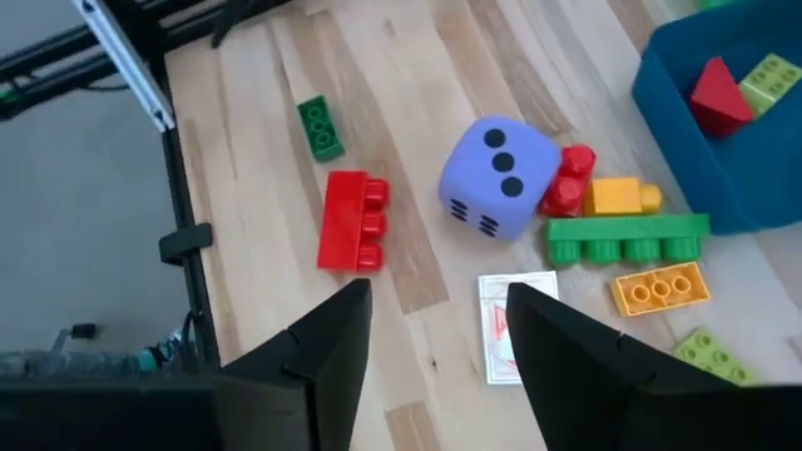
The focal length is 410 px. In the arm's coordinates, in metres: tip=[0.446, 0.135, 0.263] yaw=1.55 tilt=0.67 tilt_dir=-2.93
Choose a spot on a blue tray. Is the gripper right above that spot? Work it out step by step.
Blue tray: at (739, 171)
Spot straight below the gripper: (466, 334)
Error right in the picture: about 0.250 m
Error up in the picture: about 0.141 m
Picture right, in the arm's axes = (cos(yaw), sin(yaw)) = (cos(1.55), sin(1.55)) = (0.021, 1.000)
Picture up, in the arm's axes = (-sin(yaw), cos(yaw)) = (-1.000, 0.021)
Move = error right * picture right + error up * picture up = 0.250 * (0.021, 1.000) + 0.141 * (-1.000, 0.021) = (-0.136, 0.253) m
New position = tip + move = (0.446, 0.135) + (-0.136, 0.253) = (0.310, 0.388) m
Length of the move = sqrt((-0.136)^2 + 0.253^2) = 0.287 m
Lined up (within 0.02 m)? 0.287 >= 0.02, so no
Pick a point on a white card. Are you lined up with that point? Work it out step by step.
White card: at (499, 358)
Spot straight below the gripper: (466, 334)
Error right in the picture: about 0.026 m
Error up in the picture: about -0.021 m
Picture right, in the arm's axes = (cos(yaw), sin(yaw)) = (cos(1.55), sin(1.55)) = (0.021, 1.000)
Picture up, in the arm's axes = (-sin(yaw), cos(yaw)) = (-1.000, 0.021)
Move = error right * picture right + error up * picture up = 0.026 * (0.021, 1.000) + (-0.021) * (-1.000, 0.021) = (0.022, 0.026) m
New position = tip + move = (0.446, 0.135) + (0.022, 0.026) = (0.468, 0.161) m
Length of the move = sqrt(0.022^2 + 0.026^2) = 0.034 m
Lined up (within 0.02 m)? 0.034 >= 0.02, so no
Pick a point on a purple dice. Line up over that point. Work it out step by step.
Purple dice: at (503, 163)
Spot straight below the gripper: (466, 334)
Error right in the picture: about 0.035 m
Error up in the picture: about 0.126 m
Picture right, in the arm's axes = (cos(yaw), sin(yaw)) = (cos(1.55), sin(1.55)) = (0.021, 1.000)
Picture up, in the arm's axes = (-sin(yaw), cos(yaw)) = (-1.000, 0.021)
Move = error right * picture right + error up * picture up = 0.035 * (0.021, 1.000) + 0.126 * (-1.000, 0.021) = (-0.125, 0.038) m
New position = tip + move = (0.446, 0.135) + (-0.125, 0.038) = (0.321, 0.173) m
Length of the move = sqrt((-0.125)^2 + 0.038^2) = 0.131 m
Lined up already (within 0.02 m)? 0.131 >= 0.02, so no
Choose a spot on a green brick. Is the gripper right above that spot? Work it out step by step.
Green brick: at (313, 110)
Spot straight below the gripper: (466, 334)
Error right in the picture: about -0.147 m
Error up in the picture: about 0.223 m
Picture right, in the arm's axes = (cos(yaw), sin(yaw)) = (cos(1.55), sin(1.55)) = (0.021, 1.000)
Picture up, in the arm's axes = (-sin(yaw), cos(yaw)) = (-1.000, 0.021)
Move = error right * picture right + error up * picture up = -0.147 * (0.021, 1.000) + 0.223 * (-1.000, 0.021) = (-0.226, -0.142) m
New position = tip + move = (0.446, 0.135) + (-0.226, -0.142) = (0.220, -0.007) m
Length of the move = sqrt((-0.226)^2 + (-0.142)^2) = 0.267 m
Lined up (within 0.02 m)? 0.267 >= 0.02, so no
